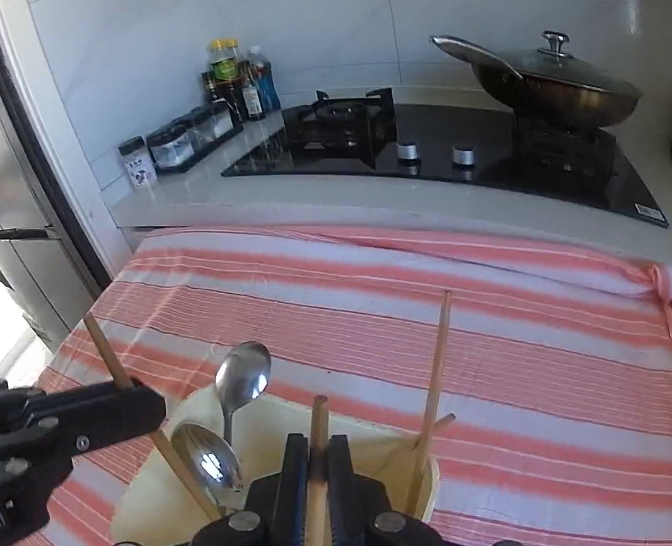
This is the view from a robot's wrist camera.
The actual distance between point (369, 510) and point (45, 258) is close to 1122 mm.
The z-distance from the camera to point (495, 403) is 314 mm.
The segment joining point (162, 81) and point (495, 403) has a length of 929 mm.
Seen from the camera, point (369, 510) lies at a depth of 75 mm.
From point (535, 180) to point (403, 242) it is 248 mm.
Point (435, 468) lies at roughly 168 mm from the camera.
